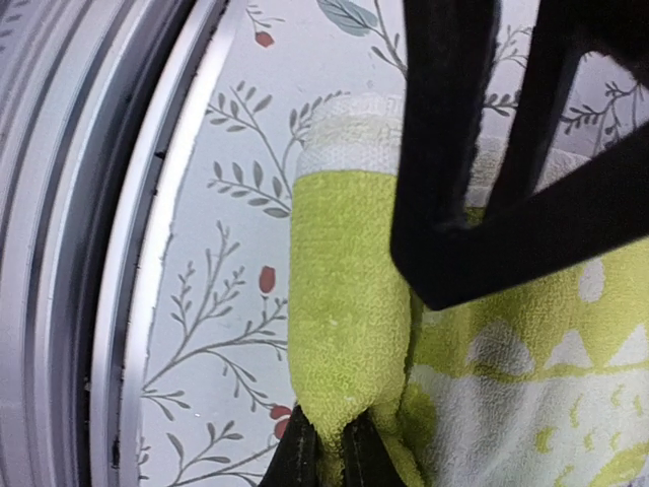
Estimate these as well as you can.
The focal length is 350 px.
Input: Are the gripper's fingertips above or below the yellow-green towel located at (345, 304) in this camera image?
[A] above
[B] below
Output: [B]
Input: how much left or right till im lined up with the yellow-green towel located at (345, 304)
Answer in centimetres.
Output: right by 0.3 cm
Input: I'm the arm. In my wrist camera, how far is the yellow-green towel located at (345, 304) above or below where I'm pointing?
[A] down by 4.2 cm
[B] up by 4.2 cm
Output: [B]
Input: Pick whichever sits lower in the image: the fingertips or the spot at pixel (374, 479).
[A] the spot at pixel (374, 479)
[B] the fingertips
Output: [A]
